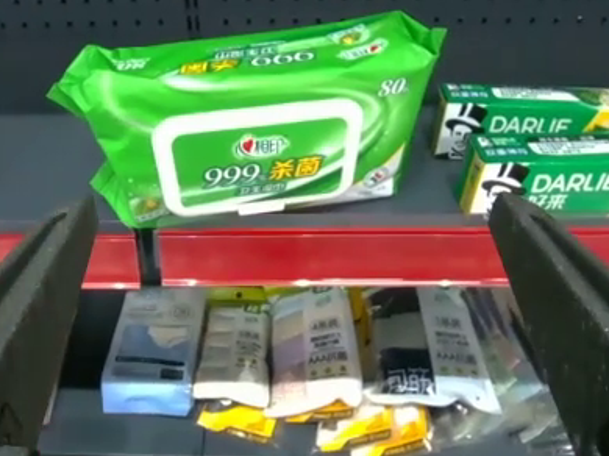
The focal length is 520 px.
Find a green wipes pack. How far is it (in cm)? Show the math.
Location: (250, 124)
Endpoints: (97, 138), (420, 102)
Span in the image = sqrt((420 - 97)**2 + (138 - 102)**2) = 325 px
Real span ~ 18.9 cm
Depth = focal length * real span / span in the image = 520 * 18.9 / 325 = 30.2 cm
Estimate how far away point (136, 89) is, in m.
0.276
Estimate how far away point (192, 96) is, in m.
0.280
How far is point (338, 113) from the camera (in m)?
0.294
